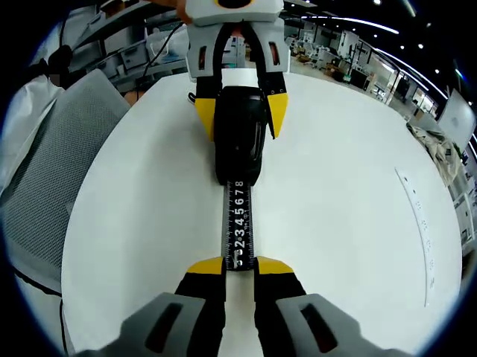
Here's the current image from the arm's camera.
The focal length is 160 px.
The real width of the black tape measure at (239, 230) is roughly 2 centimetres.
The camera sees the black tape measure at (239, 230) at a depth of 13 centimetres.
